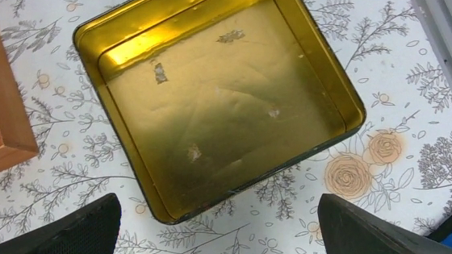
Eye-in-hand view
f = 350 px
<question>How far to the side of the end effector does the gold-lined tin at pixel (223, 92) lie? [inches] Format: JSON Use signs: + is right.</question>
<answer>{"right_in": 0.1}</answer>
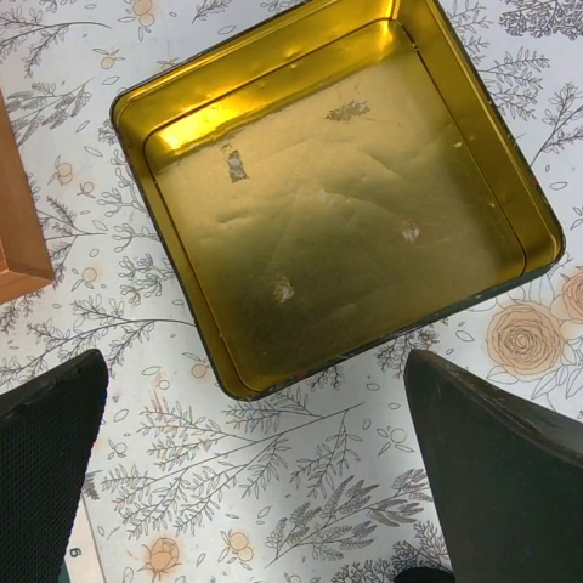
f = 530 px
<question>How far to the side of the end effector does the empty gold tin at pixel (481, 146) lie? [inches] Format: JSON Count right as positive.</question>
<answer>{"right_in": 4.6}</answer>
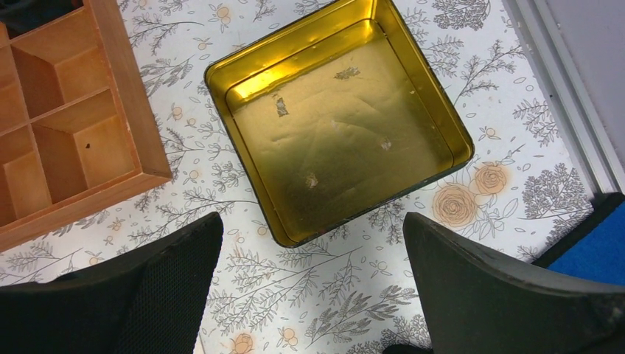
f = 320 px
<question>How far to the side of the end effector does the cloth at pixel (295, 302) lie? [inches] Format: JSON Count right as positive.</question>
<answer>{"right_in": -0.7}</answer>
